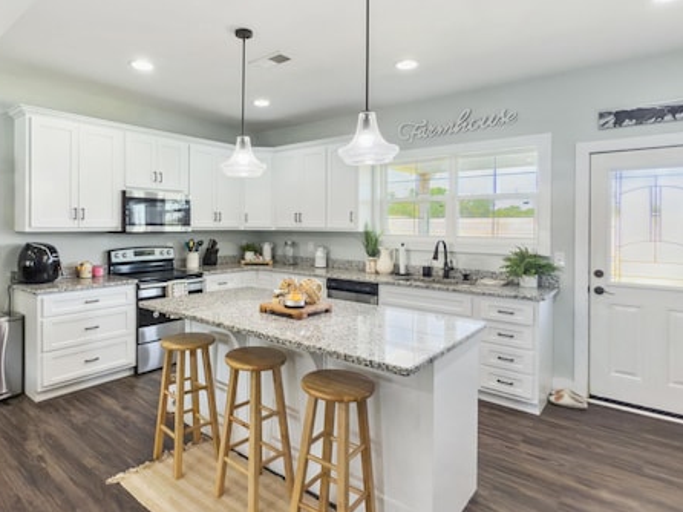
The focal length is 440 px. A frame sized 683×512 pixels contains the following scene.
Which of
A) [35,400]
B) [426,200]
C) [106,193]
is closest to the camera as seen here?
[35,400]

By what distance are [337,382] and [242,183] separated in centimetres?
392

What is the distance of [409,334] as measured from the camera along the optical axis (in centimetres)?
214

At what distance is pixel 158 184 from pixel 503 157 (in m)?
3.37

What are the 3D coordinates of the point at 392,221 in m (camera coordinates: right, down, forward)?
(0.53, -0.36, 4.93)

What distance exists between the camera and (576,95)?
388 cm

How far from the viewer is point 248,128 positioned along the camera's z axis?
5.83m

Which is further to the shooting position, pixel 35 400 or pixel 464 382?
pixel 35 400

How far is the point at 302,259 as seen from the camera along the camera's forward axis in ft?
18.7

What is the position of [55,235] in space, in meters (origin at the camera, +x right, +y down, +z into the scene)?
(-2.68, -0.19, 3.90)

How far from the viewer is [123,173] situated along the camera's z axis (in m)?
4.12

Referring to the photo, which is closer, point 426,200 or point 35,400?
point 35,400

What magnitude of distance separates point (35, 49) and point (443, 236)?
150 inches

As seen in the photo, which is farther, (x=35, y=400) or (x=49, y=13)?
(x=35, y=400)

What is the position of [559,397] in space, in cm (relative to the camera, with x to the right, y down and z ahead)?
(176, 117, 375)

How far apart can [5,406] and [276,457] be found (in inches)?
98.3

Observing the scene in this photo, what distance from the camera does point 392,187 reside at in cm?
495

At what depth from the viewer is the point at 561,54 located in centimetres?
353

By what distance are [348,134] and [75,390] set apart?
3884 mm

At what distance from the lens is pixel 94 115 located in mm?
4181

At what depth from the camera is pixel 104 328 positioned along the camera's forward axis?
147 inches

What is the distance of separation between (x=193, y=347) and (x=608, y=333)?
326cm

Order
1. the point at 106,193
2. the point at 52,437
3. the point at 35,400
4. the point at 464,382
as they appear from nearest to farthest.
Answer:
the point at 464,382 → the point at 52,437 → the point at 35,400 → the point at 106,193
